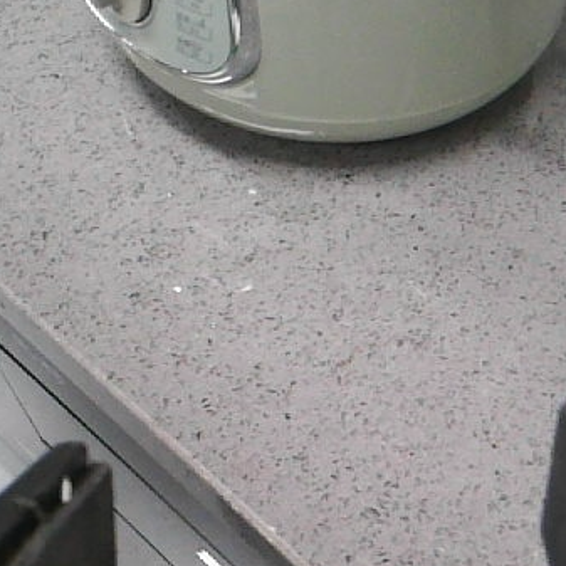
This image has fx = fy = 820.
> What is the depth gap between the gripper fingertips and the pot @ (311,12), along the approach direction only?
approximately 0.238 meters
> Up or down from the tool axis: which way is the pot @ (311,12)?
up
